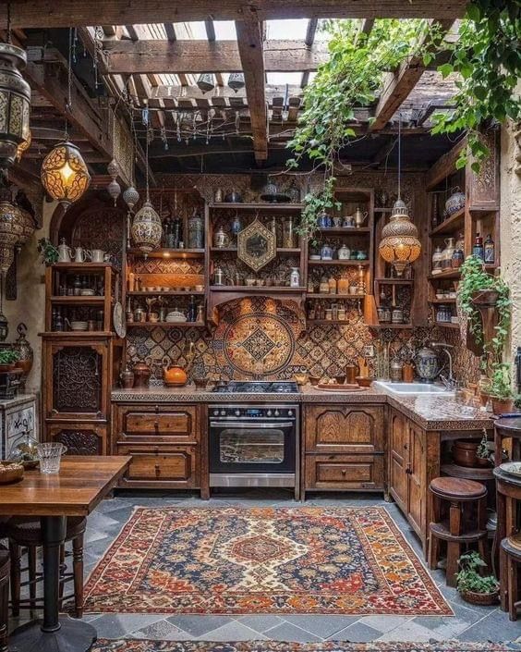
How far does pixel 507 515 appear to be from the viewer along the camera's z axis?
9.94 feet

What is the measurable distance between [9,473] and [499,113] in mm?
2887

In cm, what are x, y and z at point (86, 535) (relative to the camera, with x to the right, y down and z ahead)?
(-134, 162, 413)

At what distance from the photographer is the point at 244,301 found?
5828 millimetres

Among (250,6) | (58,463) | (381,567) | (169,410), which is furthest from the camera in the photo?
(169,410)

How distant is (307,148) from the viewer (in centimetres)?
501

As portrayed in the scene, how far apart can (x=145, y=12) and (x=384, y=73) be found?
205cm

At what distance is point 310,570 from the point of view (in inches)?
140

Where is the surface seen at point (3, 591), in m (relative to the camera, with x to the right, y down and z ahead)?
(-1.17, 1.20, 2.43)

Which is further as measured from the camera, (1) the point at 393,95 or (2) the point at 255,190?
(2) the point at 255,190

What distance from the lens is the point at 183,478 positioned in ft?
16.5

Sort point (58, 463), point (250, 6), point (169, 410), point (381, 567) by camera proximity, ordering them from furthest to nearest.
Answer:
point (169, 410), point (381, 567), point (58, 463), point (250, 6)

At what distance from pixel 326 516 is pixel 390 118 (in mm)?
3282

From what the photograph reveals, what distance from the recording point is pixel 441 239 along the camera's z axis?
5.41 meters

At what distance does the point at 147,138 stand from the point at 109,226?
1411 mm

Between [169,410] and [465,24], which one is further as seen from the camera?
[169,410]

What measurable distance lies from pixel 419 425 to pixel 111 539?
2.45 m

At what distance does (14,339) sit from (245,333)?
7.60 ft

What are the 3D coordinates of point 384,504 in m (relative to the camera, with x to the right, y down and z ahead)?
(1.13, 1.61, 4.86)

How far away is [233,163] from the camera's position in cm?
563

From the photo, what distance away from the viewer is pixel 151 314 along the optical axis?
5656 mm

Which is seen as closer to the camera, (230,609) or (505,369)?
(230,609)

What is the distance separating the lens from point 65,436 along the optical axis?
505cm
